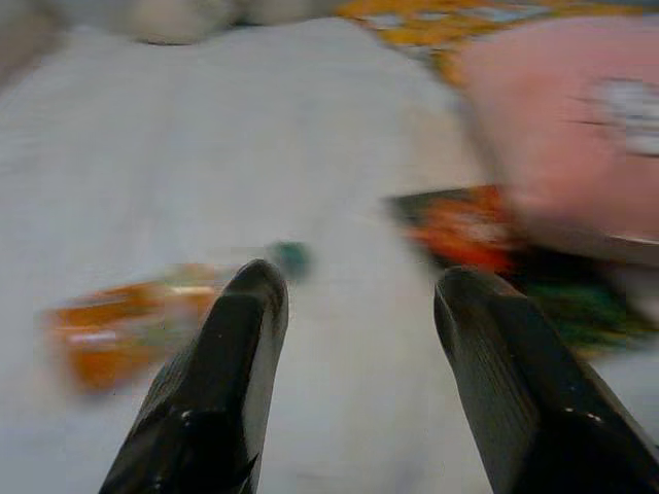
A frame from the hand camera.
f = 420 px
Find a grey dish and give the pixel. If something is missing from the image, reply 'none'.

none

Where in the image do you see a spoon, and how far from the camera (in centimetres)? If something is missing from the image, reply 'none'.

none

